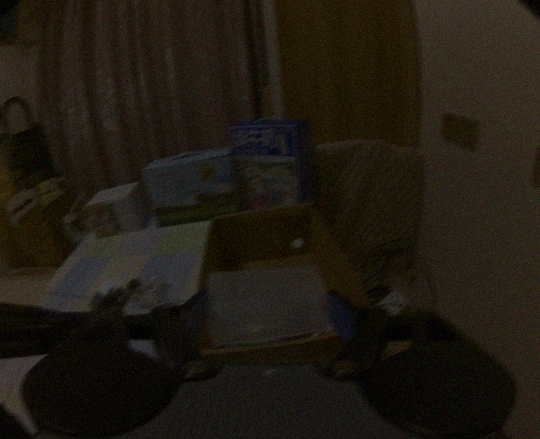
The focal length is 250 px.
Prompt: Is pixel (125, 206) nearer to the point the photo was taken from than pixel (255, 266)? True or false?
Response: false

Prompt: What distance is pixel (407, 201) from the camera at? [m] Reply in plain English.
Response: Seen from the camera, pixel (407, 201) lies at a depth of 0.816 m.

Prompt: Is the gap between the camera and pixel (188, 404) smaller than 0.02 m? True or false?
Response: false

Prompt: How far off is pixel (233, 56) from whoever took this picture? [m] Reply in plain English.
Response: From the lens, pixel (233, 56) is about 1.252 m away.

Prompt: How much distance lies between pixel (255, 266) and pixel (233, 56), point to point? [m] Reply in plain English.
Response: The vector from pixel (255, 266) to pixel (233, 56) has a length of 1.347 m.

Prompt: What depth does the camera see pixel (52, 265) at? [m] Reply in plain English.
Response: From the viewpoint of this photo, pixel (52, 265) is 1.074 m away.

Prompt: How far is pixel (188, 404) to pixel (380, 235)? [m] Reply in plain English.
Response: The actual distance between pixel (188, 404) and pixel (380, 235) is close to 0.929 m.

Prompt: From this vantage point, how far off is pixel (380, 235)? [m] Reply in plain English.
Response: Pixel (380, 235) appears at a camera distance of 0.869 m.

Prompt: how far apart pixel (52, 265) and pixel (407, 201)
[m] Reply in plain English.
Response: The Euclidean distance from pixel (52, 265) to pixel (407, 201) measures 1.815 m.

